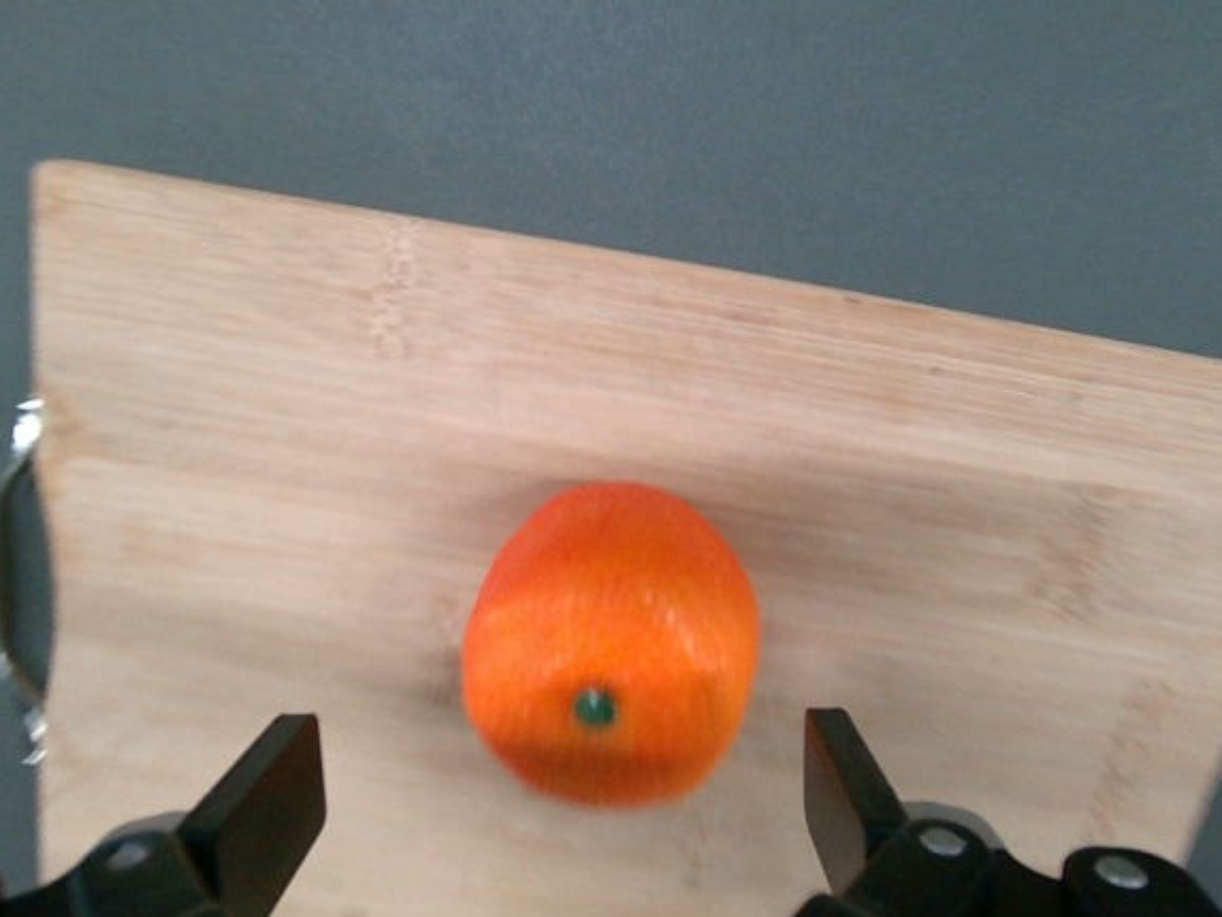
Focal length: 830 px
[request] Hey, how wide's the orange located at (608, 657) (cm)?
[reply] roughly 6.1 cm
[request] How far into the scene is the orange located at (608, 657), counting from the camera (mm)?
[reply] roughly 165 mm
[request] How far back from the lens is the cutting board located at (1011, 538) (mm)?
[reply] roughly 211 mm
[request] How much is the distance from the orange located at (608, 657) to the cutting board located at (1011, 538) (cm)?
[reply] roughly 11.4 cm
